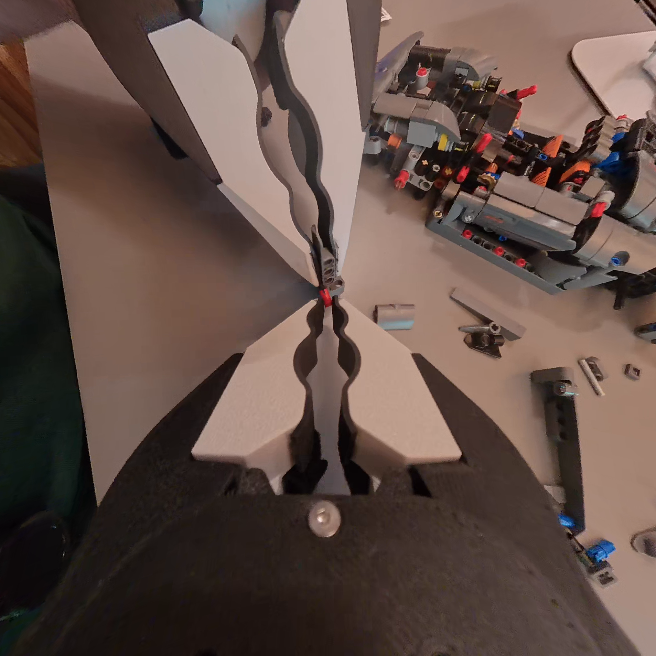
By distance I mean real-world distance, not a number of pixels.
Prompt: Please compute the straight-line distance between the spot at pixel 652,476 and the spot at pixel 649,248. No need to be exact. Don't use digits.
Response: Thirteen centimetres.

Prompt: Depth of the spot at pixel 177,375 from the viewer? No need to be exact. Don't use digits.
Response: Fifteen centimetres.

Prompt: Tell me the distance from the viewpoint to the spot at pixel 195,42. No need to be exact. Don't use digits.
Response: Eight centimetres.

